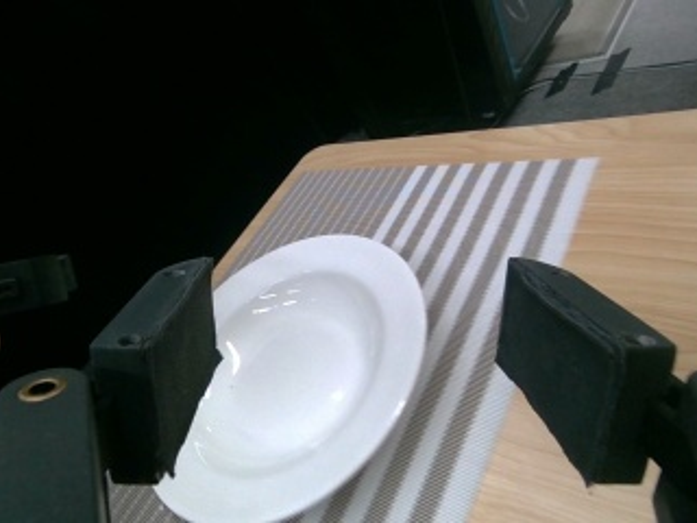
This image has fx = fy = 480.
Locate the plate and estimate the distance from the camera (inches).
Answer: x=306, y=369, 13.0 in
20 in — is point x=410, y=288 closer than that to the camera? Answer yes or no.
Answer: Yes.
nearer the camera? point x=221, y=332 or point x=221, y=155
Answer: point x=221, y=332
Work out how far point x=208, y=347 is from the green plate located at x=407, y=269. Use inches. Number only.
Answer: Can't see any green plate.
